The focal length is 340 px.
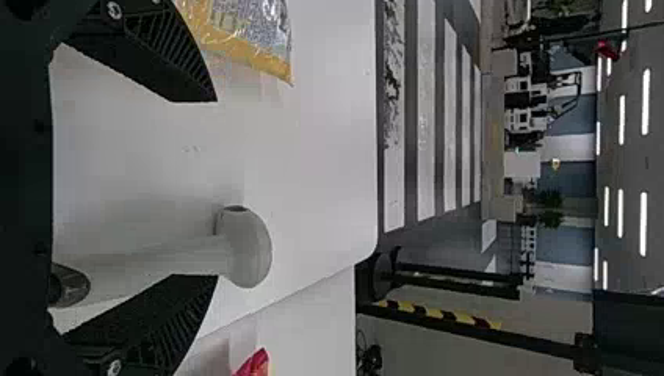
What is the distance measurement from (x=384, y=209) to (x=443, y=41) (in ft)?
7.948

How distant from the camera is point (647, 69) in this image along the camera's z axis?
6.563 meters

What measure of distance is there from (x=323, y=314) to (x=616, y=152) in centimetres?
1151.5

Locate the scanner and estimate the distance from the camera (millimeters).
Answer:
(249, 249), 275 millimeters

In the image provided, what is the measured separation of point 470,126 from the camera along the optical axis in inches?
203.37

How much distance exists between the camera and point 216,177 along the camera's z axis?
327 millimetres

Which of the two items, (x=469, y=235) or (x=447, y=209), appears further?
(x=469, y=235)

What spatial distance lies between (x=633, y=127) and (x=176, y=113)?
388.93 inches

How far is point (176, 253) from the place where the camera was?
0.262 m

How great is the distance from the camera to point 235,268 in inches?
10.93

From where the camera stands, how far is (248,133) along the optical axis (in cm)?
36.0

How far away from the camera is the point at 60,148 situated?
0.221 m

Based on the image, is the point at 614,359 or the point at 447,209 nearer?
the point at 614,359

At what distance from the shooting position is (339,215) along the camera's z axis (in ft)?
1.699

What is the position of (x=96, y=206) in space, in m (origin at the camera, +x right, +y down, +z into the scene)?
(-0.171, 0.014, 0.239)

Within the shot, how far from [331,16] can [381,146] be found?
1977 mm

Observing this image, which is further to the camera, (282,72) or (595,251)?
(595,251)

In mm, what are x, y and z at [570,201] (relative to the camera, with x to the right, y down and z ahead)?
(8706, 553, 12588)
